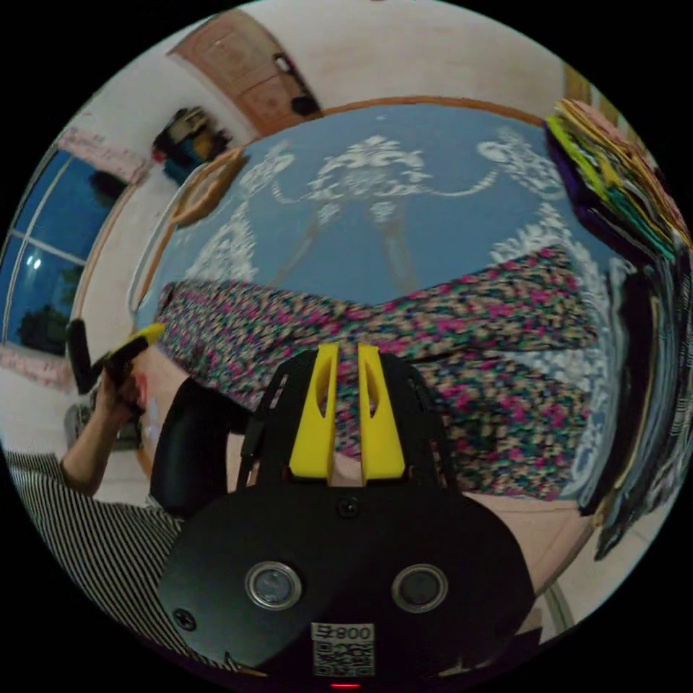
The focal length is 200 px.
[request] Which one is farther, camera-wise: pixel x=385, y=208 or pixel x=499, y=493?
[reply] pixel x=385, y=208
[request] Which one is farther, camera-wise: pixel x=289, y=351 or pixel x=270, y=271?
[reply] pixel x=270, y=271
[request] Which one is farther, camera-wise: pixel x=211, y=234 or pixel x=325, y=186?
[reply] pixel x=211, y=234
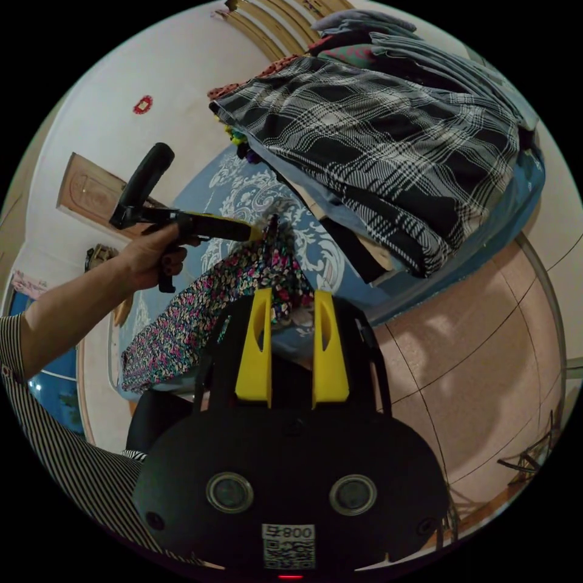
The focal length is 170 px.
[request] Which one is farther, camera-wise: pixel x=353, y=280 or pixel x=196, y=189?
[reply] pixel x=196, y=189
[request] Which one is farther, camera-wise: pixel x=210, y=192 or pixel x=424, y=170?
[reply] pixel x=210, y=192
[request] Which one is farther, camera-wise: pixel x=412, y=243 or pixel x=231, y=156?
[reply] pixel x=231, y=156
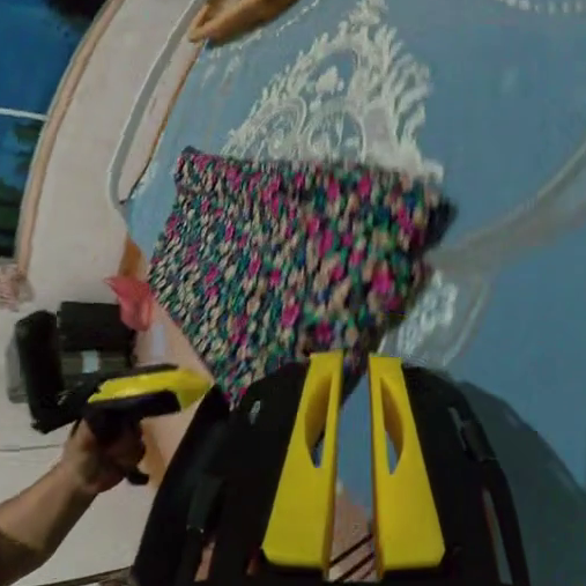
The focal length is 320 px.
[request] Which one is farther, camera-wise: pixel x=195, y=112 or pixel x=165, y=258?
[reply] pixel x=195, y=112
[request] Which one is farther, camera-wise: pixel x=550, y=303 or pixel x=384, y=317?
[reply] pixel x=384, y=317
